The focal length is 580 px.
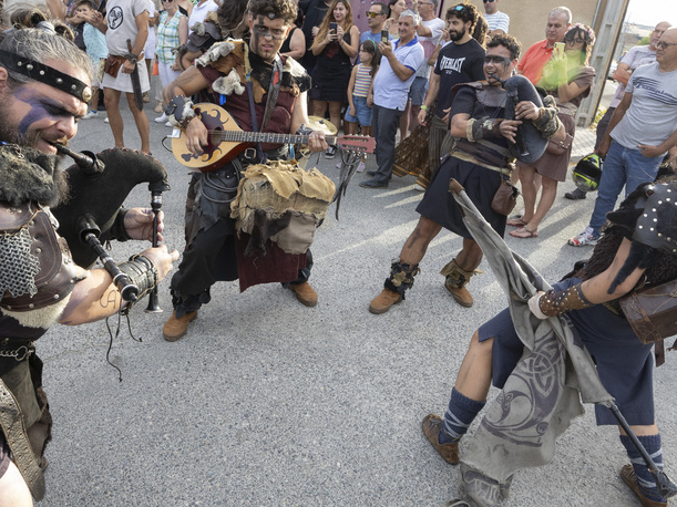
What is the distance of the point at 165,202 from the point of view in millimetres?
5196

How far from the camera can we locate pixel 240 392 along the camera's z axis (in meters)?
3.05

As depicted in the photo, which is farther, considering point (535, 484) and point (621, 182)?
point (621, 182)

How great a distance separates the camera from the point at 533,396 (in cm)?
240

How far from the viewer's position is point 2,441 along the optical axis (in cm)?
157

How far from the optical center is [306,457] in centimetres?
270

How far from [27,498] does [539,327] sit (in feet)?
6.32

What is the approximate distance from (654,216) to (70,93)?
1.95 meters

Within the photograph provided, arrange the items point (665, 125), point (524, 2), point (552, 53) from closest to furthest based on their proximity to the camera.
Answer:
point (665, 125)
point (552, 53)
point (524, 2)

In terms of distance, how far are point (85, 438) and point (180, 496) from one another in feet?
1.84

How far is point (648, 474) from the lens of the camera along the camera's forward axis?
2.63 meters

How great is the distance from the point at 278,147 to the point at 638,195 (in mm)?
1976

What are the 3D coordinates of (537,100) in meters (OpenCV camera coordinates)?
(1.24, -0.98, 3.69)

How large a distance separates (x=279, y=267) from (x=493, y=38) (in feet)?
6.66

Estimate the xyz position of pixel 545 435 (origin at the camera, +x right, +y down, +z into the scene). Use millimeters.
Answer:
(814, 719, 2421)

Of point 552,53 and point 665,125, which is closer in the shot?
point 665,125

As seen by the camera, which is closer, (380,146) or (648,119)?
(648,119)

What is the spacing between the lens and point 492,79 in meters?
3.80

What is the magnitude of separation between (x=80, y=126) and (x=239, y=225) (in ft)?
17.4

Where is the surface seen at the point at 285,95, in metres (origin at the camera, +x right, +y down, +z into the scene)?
(-0.33, -0.94, 3.35)

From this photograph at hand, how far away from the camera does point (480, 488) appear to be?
249 centimetres

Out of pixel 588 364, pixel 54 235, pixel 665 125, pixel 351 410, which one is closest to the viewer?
pixel 54 235

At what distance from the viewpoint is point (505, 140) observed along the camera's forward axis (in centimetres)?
373
